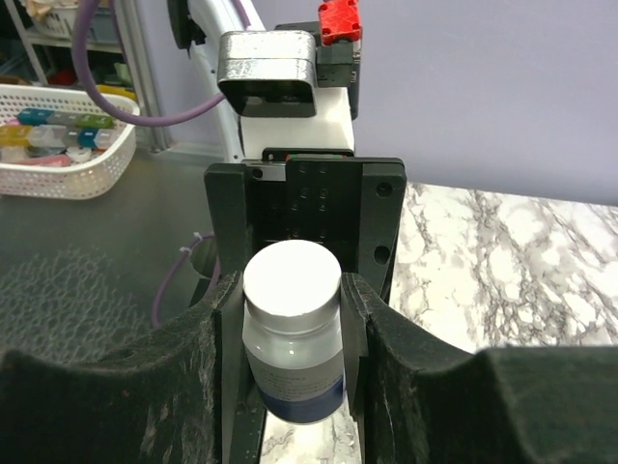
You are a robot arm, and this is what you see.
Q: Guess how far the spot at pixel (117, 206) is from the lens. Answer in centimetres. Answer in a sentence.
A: Along the camera's viewing axis, the spot at pixel (117, 206) is 64.6 centimetres out.
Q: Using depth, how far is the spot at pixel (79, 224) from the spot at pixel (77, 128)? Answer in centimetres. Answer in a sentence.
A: The spot at pixel (79, 224) and the spot at pixel (77, 128) are 21.6 centimetres apart.
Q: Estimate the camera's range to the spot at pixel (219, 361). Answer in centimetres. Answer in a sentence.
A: The z-distance from the camera to the spot at pixel (219, 361) is 9.6 centimetres.
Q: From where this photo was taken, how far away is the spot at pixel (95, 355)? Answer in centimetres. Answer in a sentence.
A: The range from the camera to the spot at pixel (95, 355) is 46.6 centimetres.
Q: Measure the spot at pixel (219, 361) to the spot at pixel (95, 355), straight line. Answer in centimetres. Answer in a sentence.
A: The distance separating the spot at pixel (219, 361) and the spot at pixel (95, 355) is roughly 45.9 centimetres.
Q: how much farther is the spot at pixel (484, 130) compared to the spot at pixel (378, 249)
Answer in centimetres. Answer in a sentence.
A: The spot at pixel (484, 130) is more remote from the camera than the spot at pixel (378, 249) by 52.3 centimetres.
